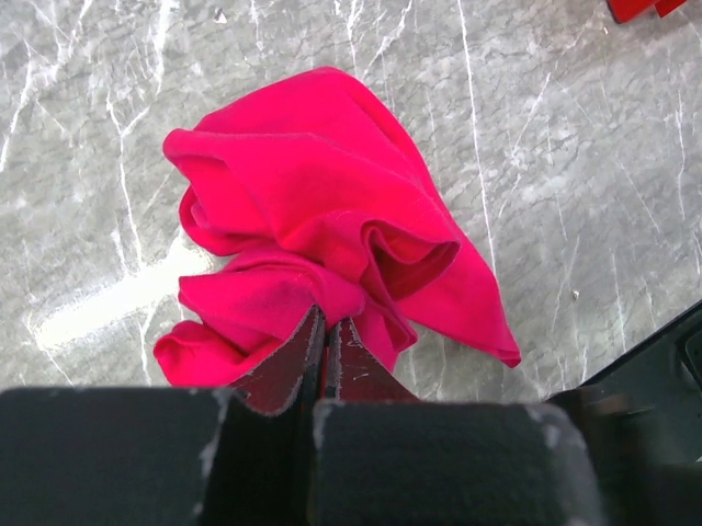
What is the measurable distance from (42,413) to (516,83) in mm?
438

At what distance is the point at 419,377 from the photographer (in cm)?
35.1

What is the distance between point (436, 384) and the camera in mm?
353

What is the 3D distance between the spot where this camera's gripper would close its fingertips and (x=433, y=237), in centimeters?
5.3

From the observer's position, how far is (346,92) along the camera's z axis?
255 mm

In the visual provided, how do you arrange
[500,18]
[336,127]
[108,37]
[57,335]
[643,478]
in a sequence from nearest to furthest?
[643,478]
[336,127]
[57,335]
[108,37]
[500,18]

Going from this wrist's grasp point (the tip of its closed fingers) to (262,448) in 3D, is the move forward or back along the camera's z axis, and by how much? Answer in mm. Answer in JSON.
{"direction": "back", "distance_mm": 102}

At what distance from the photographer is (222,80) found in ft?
1.10

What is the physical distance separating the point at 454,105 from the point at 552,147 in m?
0.10

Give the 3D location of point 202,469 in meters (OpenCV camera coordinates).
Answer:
(-0.011, 0.016, 0.033)

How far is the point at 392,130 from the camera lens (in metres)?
0.28

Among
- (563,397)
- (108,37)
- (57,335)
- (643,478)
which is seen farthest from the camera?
(108,37)

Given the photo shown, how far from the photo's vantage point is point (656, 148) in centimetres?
42.1

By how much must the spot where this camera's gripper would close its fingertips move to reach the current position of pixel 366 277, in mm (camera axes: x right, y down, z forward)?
(13, -13, 21)

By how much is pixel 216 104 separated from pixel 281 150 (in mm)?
178

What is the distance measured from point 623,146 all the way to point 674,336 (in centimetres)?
19.0

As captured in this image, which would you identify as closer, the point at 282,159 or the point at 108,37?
the point at 282,159

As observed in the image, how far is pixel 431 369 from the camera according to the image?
353mm

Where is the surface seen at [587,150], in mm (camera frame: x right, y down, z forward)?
(225, -109, 403)

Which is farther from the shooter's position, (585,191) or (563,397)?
(585,191)

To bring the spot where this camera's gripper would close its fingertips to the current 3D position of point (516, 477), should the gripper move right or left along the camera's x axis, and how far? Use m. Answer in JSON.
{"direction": "right", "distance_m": 0.018}

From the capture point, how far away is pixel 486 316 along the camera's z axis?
1.084ft

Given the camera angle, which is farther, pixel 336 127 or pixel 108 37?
pixel 108 37

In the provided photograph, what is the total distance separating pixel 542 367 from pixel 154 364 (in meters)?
0.32

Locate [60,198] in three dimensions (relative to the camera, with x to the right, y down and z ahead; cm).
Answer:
(-20.6, -4.8, 30.3)

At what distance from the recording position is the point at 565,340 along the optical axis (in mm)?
382

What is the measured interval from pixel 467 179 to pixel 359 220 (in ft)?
0.78
